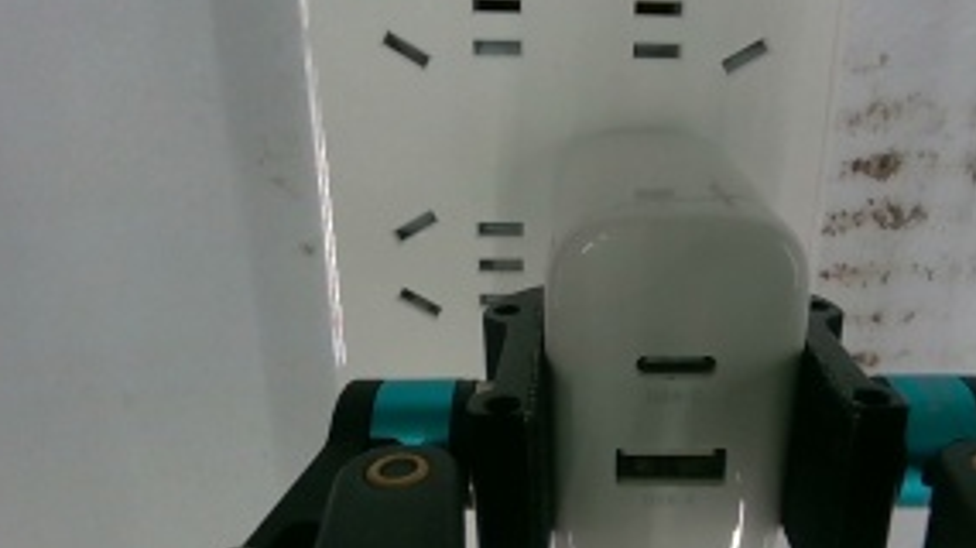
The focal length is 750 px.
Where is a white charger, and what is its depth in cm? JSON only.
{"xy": [676, 289], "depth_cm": 8.5}
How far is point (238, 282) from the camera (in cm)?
15.8
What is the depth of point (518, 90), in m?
0.12
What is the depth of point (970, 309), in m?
0.17
